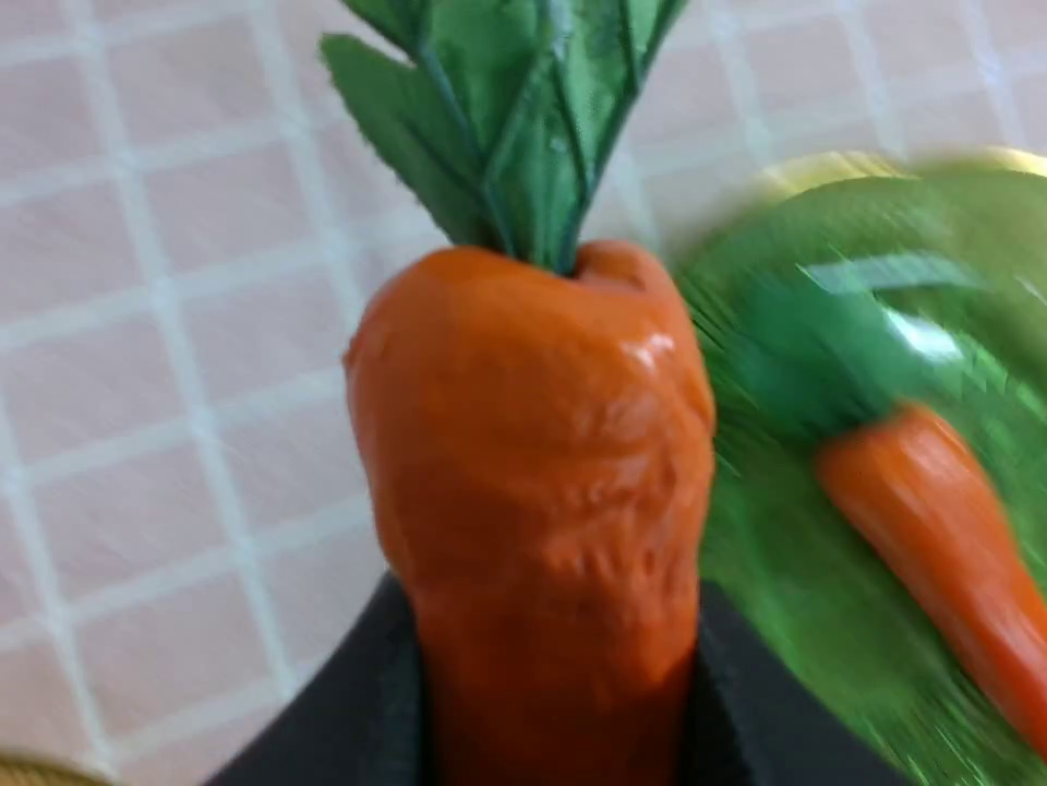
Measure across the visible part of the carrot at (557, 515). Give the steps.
Real size ≈ 3.0 cm
Edges: (375, 523), (706, 510)
Apparent size = √((706 − 375)² + (523 − 510)²) = 331 px
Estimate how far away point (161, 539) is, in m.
0.248
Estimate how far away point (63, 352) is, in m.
0.247
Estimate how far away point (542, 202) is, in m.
0.092
